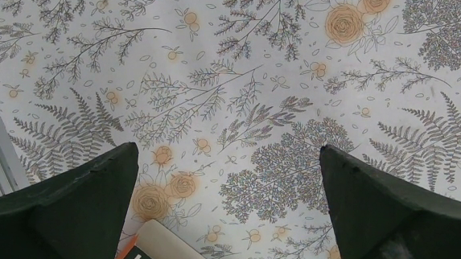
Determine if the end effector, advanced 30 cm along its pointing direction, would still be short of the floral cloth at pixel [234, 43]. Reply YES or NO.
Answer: NO.
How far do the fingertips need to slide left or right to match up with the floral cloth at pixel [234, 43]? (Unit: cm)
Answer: Right by 0.4 cm.
